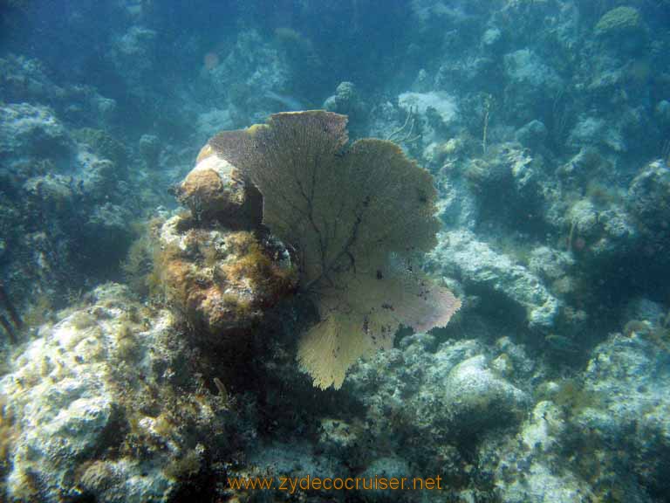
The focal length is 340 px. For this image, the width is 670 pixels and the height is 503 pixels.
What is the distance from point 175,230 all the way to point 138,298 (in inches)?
75.2

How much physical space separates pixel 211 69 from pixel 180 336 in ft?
56.2

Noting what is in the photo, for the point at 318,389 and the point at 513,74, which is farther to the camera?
the point at 513,74

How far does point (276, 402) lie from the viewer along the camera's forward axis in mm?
3109

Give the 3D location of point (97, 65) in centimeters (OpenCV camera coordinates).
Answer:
(-1084, -845, 1540)

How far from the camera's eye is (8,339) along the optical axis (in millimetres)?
5590

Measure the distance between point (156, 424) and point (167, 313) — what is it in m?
1.05

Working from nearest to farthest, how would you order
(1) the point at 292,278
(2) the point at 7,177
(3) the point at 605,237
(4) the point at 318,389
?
(1) the point at 292,278
(4) the point at 318,389
(3) the point at 605,237
(2) the point at 7,177

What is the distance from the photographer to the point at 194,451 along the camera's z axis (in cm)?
237

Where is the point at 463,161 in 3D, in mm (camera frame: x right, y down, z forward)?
(3459, -2427, 9078)

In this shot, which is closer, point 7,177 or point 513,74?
point 7,177

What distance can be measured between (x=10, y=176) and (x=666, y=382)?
13.8 meters

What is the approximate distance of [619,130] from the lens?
1078 cm

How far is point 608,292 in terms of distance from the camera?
625 cm

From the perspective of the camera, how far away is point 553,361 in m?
5.70

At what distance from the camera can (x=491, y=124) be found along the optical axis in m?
11.3

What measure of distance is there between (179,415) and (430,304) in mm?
2451

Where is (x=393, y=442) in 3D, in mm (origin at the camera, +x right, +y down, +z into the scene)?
(589, 1936, 3430)

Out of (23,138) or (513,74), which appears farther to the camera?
(513,74)

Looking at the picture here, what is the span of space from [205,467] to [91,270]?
7383 millimetres

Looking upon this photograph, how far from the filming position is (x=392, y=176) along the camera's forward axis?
3178 mm

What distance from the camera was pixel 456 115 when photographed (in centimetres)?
1116

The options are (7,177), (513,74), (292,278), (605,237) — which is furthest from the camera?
(513,74)
